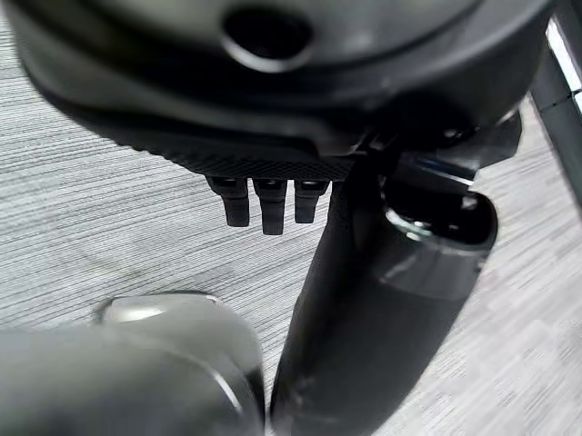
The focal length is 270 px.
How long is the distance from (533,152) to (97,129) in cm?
138.9

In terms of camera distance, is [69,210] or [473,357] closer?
[69,210]

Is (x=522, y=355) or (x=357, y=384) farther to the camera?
(x=522, y=355)

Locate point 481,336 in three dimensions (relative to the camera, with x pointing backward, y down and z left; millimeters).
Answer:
(-804, 314, -512)

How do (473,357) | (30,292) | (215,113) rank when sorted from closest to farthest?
(215,113)
(30,292)
(473,357)

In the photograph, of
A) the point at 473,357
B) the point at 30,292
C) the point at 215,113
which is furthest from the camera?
the point at 473,357

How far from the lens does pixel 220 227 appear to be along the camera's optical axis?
0.571 metres

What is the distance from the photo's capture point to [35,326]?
443 mm

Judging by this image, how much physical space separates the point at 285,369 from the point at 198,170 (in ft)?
0.228

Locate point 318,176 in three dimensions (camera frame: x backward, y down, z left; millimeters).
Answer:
(-84, -16, -4)

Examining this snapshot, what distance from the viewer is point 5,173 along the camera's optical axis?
18.01 inches

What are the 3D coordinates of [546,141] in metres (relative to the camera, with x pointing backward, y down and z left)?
(-1.107, -0.352, -0.971)

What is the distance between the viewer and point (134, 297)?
0.494 meters

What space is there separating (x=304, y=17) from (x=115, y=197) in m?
0.585

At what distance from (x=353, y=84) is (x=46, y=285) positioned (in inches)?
24.07

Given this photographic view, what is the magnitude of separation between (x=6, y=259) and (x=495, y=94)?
25.80 inches

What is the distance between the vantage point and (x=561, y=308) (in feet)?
3.157

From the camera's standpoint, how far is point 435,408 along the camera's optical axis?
2.303 feet

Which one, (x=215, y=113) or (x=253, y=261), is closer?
(x=215, y=113)

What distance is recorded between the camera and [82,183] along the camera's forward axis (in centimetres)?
49.5

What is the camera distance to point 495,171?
96.3 centimetres

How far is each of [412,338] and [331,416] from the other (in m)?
0.040

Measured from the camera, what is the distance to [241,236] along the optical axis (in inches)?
22.82
